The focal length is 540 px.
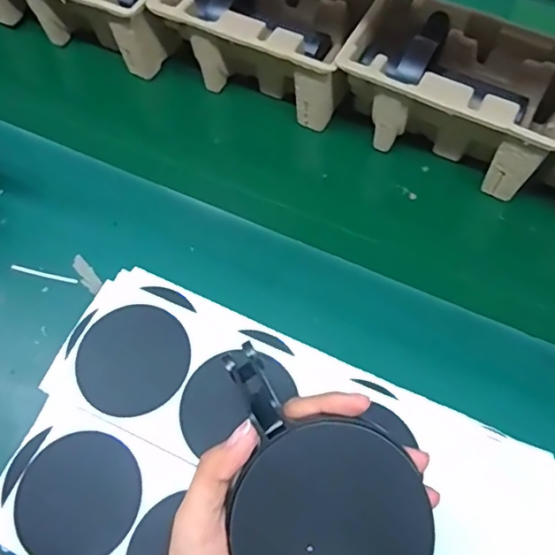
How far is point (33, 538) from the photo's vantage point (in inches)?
16.18

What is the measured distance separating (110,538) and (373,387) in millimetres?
233

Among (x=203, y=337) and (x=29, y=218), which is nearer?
(x=203, y=337)

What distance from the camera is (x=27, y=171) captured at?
57.9cm

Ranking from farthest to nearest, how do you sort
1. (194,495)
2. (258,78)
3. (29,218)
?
1. (258,78)
2. (29,218)
3. (194,495)

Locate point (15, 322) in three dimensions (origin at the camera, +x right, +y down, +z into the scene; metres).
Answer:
(-0.247, 0.041, 0.512)

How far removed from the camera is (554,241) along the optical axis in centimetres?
57.1

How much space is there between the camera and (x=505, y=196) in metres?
0.56

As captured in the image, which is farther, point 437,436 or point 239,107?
point 239,107

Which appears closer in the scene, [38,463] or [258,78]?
[38,463]

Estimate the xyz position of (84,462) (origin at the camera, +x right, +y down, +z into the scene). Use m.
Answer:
(-0.152, 0.144, 0.435)

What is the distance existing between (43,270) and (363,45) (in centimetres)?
39.9

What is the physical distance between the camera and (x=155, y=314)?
0.47 metres

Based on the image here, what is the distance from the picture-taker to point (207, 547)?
0.26 metres

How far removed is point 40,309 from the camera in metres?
0.52

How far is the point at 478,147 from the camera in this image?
22.29 inches

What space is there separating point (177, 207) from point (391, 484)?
1.222 feet

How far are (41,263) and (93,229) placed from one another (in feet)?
0.20

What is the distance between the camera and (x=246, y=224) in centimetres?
55.1

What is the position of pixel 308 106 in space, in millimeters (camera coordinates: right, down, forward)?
(35, -191, 589)

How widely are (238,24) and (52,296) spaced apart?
13.02 inches

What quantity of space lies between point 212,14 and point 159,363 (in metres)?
0.38

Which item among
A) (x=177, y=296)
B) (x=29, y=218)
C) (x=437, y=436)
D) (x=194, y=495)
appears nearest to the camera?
(x=194, y=495)
